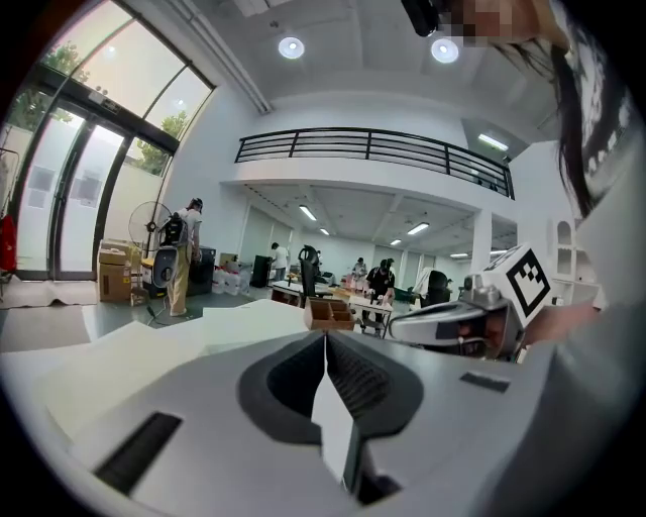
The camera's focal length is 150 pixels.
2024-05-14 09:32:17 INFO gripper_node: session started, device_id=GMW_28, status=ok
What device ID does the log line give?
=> GMW_28
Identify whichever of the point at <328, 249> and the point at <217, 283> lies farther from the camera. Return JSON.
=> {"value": "point at <328, 249>"}
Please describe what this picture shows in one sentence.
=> A wide-angle view from a gripper shows a bright, high-ceilinged workspace with tall glass doors on the left, a balcony above, and several people standing or working at tables in the background.
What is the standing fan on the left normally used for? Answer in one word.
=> Cooling
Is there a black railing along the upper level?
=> Yes, there is.
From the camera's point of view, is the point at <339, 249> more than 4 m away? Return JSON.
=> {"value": true}
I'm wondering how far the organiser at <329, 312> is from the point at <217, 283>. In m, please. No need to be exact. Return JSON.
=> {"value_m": 2.8}
